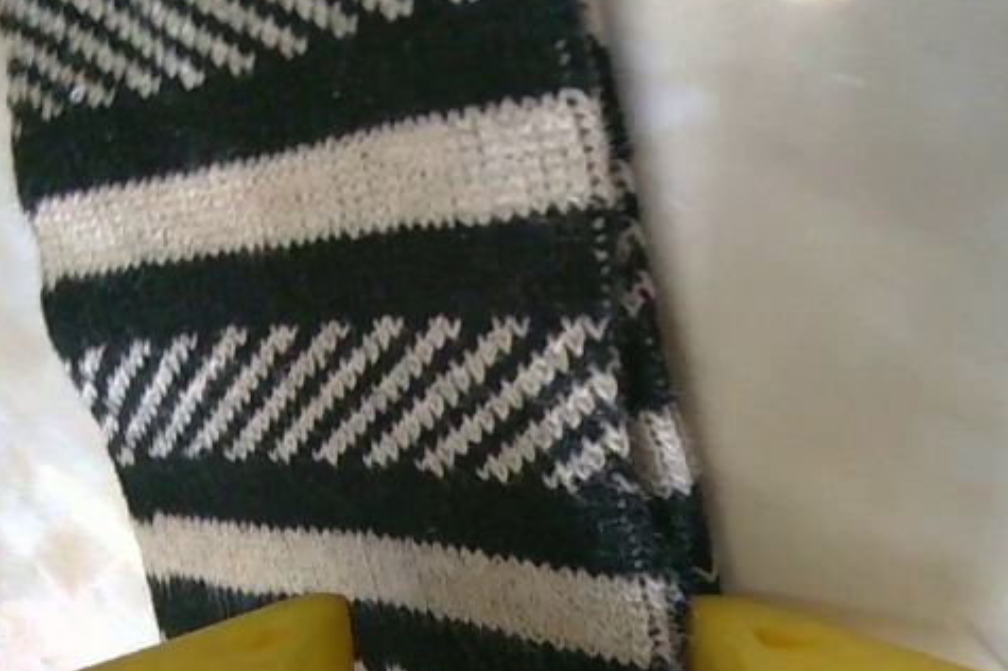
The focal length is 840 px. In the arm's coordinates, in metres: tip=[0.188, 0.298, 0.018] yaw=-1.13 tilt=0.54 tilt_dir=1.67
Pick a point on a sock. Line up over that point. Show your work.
Sock: pixel (325, 228)
Spot straight below the gripper: (523, 635)
Gap right in the image ≈ -0.026 m
Gap up in the image ≈ 0.044 m
Image right, in the arm's axes = (cos(yaw), sin(yaw)) = (cos(-1.13), sin(-1.13)) = (0.427, -0.904)
Image up, in the arm's axes = (-sin(yaw), cos(yaw)) = (0.904, 0.427)
Move = gap right · image right + gap up · image up = -0.026 · (0.427, -0.904) + 0.044 · (0.904, 0.427) = (0.029, 0.042) m
Goal = tip + move = (0.188, 0.298) + (0.029, 0.042) = (0.217, 0.340) m
Length of the move = √(0.029² + 0.042²) = 0.051 m
Lined up already (within 0.02 m)? 0.051 ≥ 0.02, so no
